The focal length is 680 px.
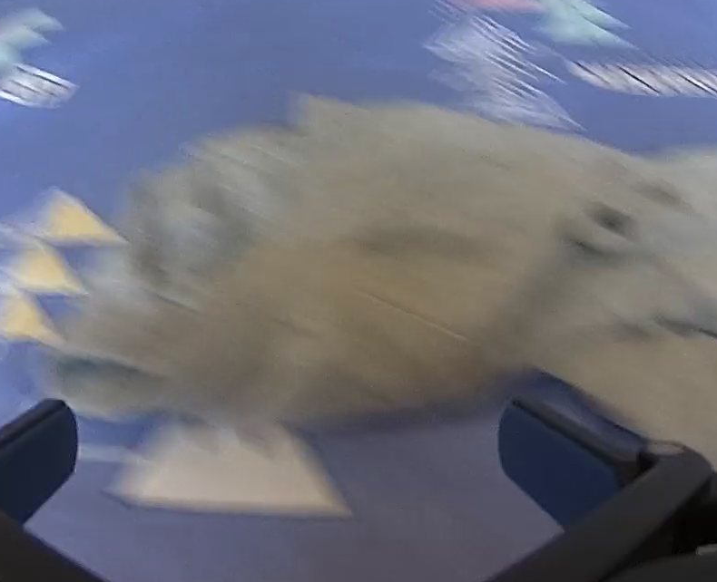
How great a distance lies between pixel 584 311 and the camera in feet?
0.94

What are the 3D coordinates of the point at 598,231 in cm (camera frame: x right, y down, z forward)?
(11.0, -2.6, 29.7)

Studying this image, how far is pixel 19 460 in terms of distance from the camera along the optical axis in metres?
0.11

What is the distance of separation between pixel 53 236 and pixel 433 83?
11.66 inches

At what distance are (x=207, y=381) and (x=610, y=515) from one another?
0.22 m

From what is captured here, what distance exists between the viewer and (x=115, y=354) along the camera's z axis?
0.28 m

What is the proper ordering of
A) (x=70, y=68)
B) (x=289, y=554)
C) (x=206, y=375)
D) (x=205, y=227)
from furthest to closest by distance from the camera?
(x=70, y=68) → (x=205, y=227) → (x=206, y=375) → (x=289, y=554)

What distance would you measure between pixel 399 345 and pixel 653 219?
14.9 centimetres

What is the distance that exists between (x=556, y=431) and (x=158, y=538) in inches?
6.83

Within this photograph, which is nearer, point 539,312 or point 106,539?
point 106,539

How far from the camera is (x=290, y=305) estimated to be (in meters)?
0.27

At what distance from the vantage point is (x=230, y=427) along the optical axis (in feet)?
0.91

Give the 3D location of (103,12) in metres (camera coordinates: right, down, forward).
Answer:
(-0.272, -0.300, 0.653)

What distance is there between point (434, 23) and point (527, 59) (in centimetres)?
10.5

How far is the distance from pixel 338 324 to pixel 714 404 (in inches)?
6.19

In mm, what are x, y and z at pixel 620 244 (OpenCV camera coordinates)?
(121, -20, 299)

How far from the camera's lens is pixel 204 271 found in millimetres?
307

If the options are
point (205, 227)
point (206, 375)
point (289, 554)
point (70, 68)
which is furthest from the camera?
point (70, 68)

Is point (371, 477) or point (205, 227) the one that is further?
point (205, 227)

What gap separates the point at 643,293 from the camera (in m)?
0.29

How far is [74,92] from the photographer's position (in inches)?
20.01

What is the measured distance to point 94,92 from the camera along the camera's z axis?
50.8 centimetres

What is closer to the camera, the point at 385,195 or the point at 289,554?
the point at 289,554
